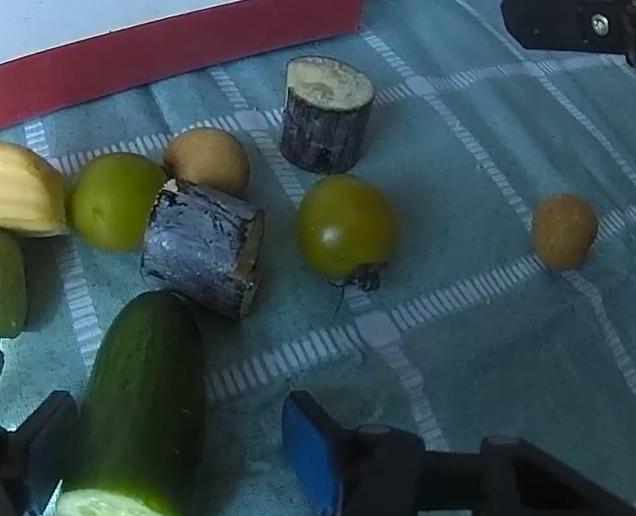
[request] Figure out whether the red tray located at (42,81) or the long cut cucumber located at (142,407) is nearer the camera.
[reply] I'd say the long cut cucumber.
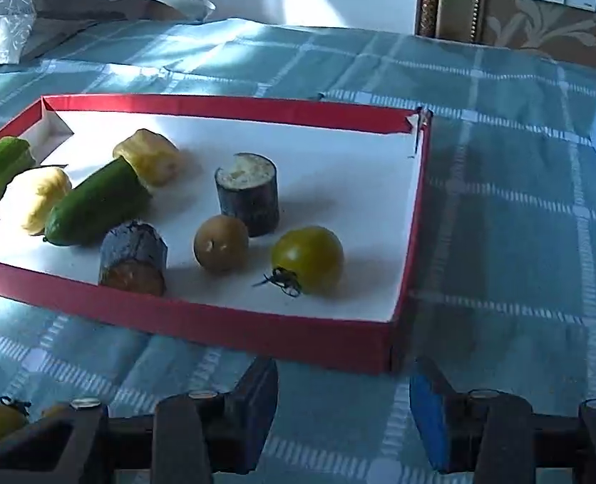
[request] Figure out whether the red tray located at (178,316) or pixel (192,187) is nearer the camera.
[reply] I'd say the red tray located at (178,316).
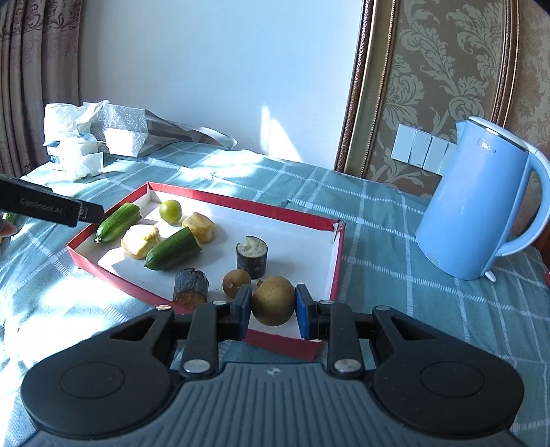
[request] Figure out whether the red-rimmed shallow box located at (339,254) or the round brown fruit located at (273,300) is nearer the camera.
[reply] I'd say the round brown fruit.
